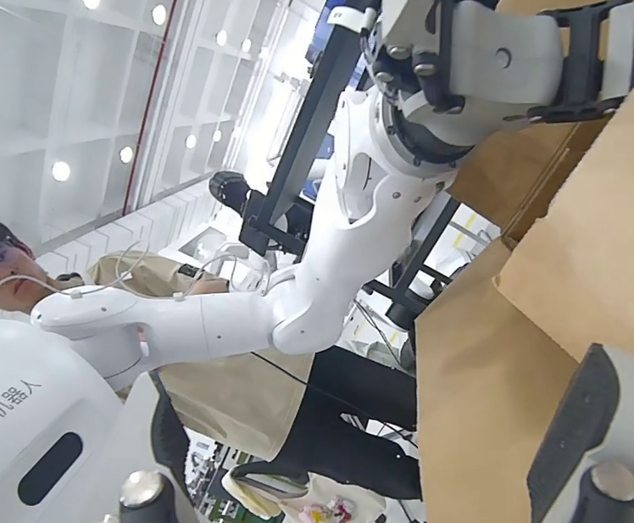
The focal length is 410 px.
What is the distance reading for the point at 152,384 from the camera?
110 mm

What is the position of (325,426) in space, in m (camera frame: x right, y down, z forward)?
(0.012, 0.412, 0.968)

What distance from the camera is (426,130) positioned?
9.65 inches

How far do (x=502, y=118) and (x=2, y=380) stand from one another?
0.41 meters

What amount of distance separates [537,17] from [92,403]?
1.439 ft

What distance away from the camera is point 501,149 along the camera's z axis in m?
0.37

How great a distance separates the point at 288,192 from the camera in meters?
0.94

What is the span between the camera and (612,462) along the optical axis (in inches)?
2.46

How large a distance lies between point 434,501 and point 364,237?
8.98 inches

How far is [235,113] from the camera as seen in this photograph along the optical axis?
6079mm

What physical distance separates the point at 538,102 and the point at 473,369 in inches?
6.54

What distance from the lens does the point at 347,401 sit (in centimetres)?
100.3

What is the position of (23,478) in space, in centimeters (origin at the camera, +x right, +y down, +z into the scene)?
(-21.6, 15.9, 30.6)

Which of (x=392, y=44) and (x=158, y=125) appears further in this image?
(x=158, y=125)

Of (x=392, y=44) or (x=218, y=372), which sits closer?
(x=392, y=44)

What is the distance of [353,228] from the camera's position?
367 millimetres

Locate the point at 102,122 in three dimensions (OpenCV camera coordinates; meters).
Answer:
(-2.377, -1.503, 5.196)

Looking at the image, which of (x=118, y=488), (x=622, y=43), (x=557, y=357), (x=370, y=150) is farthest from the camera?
(x=370, y=150)

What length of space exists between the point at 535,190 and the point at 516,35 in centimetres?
21.4

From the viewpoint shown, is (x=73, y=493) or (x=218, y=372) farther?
(x=218, y=372)

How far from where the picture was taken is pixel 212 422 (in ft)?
3.15

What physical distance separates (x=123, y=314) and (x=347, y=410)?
629 millimetres

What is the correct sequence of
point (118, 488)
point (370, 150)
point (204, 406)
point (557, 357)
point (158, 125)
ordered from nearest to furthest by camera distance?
point (118, 488) → point (557, 357) → point (370, 150) → point (204, 406) → point (158, 125)
